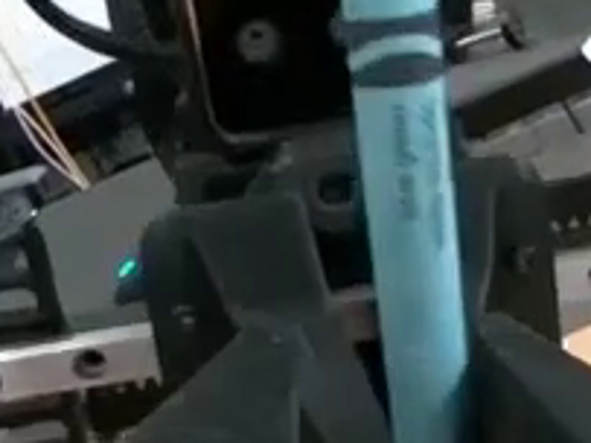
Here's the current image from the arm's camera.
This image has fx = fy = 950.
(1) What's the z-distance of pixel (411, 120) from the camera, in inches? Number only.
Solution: 3.5
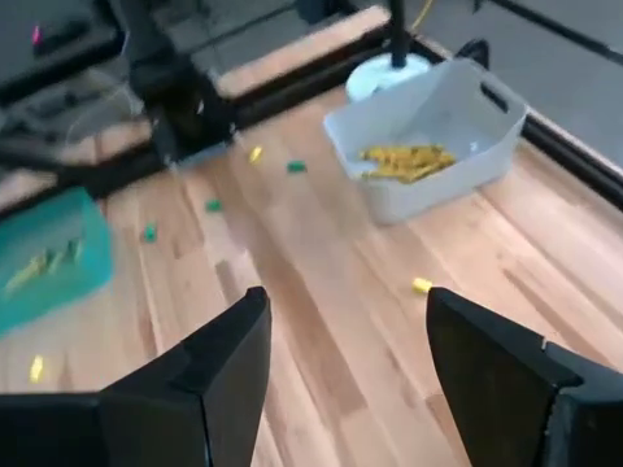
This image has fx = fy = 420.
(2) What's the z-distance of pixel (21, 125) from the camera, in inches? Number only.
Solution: 101.6
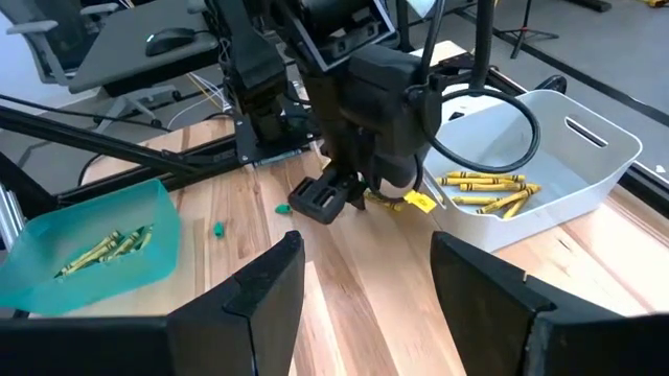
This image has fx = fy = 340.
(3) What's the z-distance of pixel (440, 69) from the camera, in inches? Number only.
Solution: 23.7
